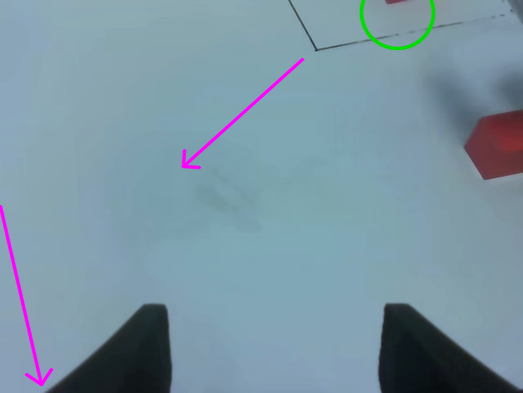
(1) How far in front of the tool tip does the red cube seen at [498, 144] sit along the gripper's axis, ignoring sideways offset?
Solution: ~29.3 cm
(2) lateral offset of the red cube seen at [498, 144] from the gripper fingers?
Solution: Right 19.0 cm
